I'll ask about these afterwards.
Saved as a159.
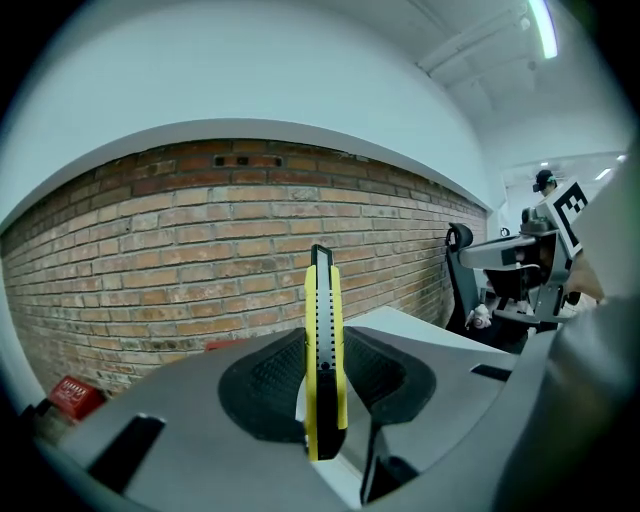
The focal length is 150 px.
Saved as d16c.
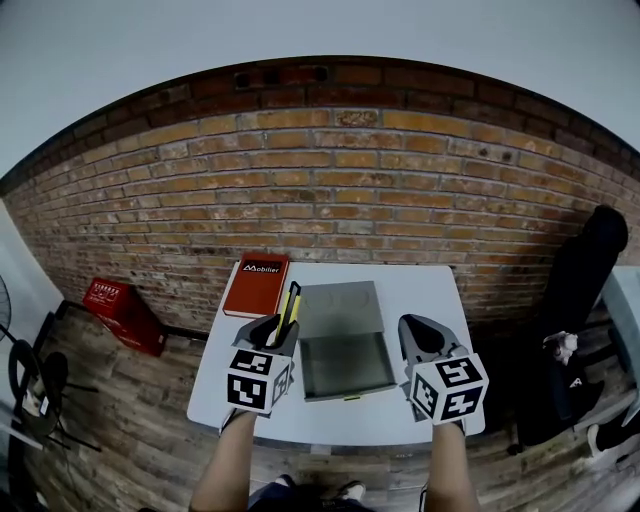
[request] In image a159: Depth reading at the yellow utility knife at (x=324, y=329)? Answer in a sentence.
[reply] The estimated depth of the yellow utility knife at (x=324, y=329) from the camera is 9.8 centimeters.
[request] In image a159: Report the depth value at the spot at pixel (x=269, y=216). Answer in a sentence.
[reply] The spot at pixel (x=269, y=216) sits 45.5 centimeters from the camera.
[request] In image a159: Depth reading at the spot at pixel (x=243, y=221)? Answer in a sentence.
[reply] Looking through the camera, the spot at pixel (x=243, y=221) is about 42.5 centimeters away.
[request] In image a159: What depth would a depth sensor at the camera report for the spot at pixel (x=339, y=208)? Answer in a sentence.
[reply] The camera sees the spot at pixel (x=339, y=208) at a depth of 55.1 centimeters.
